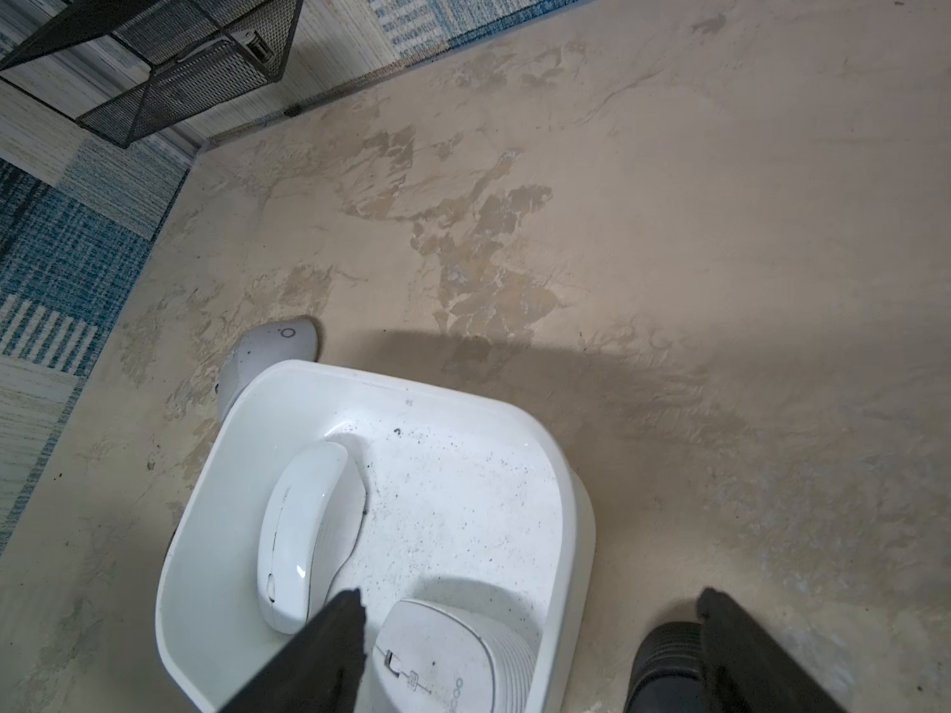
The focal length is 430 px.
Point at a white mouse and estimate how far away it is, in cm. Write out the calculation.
Position in the image: (316, 505)
Opposite edges: (262, 522), (351, 551)
Span in pixels = √((351 − 262)² + (551 − 522)²) = 94 px
True span ≈ 5.9 cm
Distance from the camera = focal length × true span ÷ span in pixels = 430 × 5.9 ÷ 94 = 27.0 cm
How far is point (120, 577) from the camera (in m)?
0.384
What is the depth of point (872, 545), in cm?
17.1
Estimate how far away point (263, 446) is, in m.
0.293
